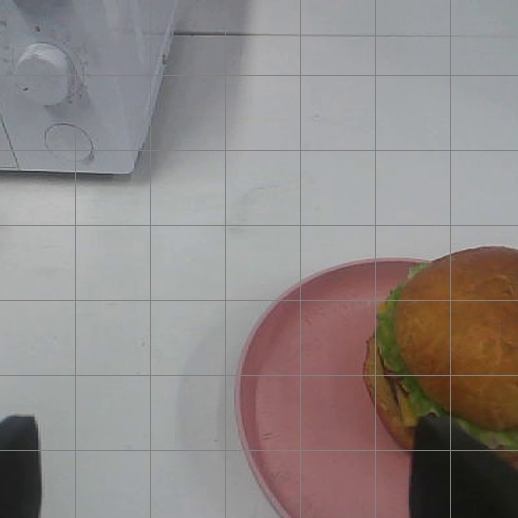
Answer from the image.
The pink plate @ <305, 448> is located 26.9 cm from the end effector's fingertips.
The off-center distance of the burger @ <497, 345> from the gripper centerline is 13.2 cm to the right.
